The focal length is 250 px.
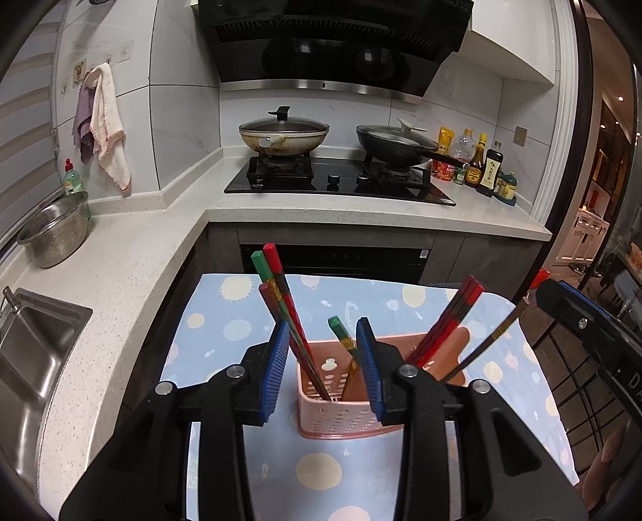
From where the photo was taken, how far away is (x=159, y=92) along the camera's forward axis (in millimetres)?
434

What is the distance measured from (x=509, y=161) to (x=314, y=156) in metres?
1.024

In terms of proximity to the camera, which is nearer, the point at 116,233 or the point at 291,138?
the point at 116,233

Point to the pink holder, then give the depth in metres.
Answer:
(344, 404), 0.168 metres

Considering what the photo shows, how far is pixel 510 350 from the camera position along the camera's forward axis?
362 mm

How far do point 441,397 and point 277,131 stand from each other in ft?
2.544

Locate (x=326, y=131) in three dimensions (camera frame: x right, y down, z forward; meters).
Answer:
(0.016, -0.441, 0.762)

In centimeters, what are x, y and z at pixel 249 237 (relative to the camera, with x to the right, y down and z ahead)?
(-20.1, -6.3, 66.9)

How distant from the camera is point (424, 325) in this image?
41.5cm

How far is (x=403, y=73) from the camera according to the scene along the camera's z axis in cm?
76.1

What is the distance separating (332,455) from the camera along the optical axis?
233 millimetres

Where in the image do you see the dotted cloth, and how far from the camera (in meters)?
[321,469], 0.216 meters

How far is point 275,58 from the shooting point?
0.709 metres

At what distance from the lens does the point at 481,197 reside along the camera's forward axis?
904 mm

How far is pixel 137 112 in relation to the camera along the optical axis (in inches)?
16.18

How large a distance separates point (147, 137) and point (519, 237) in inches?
48.98

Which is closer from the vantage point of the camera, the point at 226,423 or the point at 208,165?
the point at 226,423

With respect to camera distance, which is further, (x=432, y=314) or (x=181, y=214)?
(x=181, y=214)

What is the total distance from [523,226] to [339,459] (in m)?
0.985
